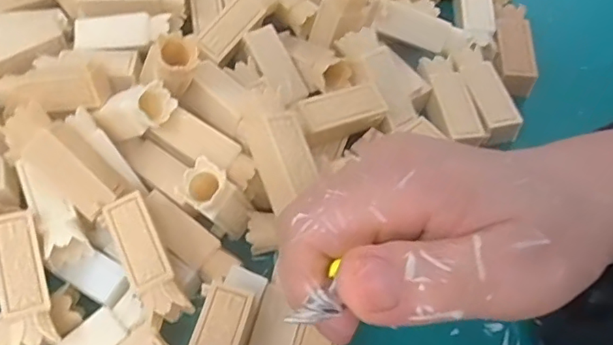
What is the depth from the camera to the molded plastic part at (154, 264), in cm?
25.6
